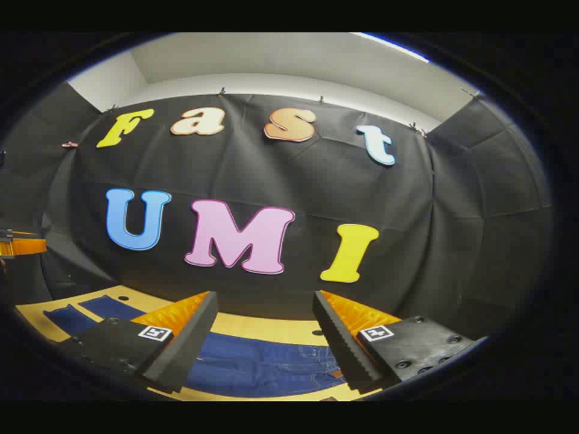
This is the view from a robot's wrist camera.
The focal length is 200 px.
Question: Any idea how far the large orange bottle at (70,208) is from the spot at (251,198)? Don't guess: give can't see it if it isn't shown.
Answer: can't see it

Question: Along the viewing direction, how far away is the bench at (264,329)? Don't guess: give can't see it if it isn't shown.
Answer: 0.599 meters

